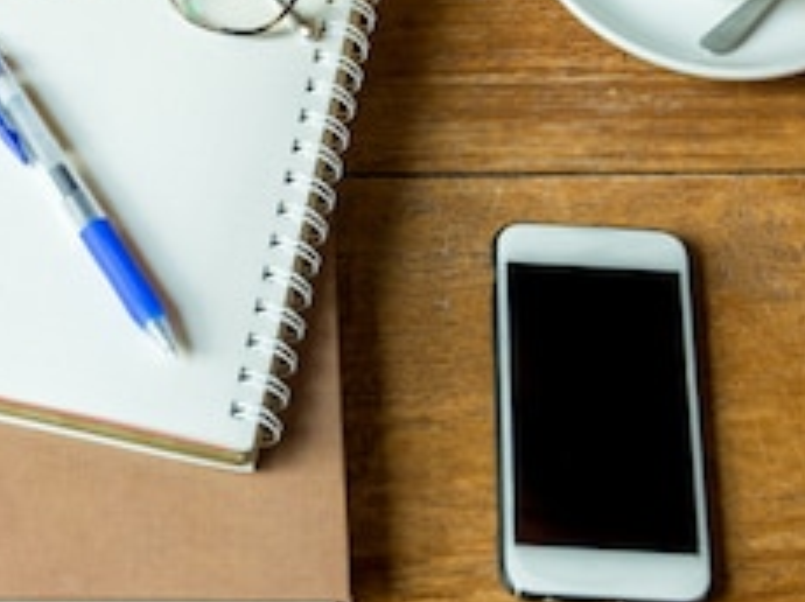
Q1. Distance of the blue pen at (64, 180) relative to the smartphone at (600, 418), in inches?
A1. 7.7 inches

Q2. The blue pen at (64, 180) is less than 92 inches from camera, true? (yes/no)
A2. yes

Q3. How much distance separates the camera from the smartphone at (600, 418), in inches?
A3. 39.2 inches

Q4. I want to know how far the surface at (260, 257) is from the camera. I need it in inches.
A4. 39.5 inches

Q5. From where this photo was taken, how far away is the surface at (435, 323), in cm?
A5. 101.7 centimetres

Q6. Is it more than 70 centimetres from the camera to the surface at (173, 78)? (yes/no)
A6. yes

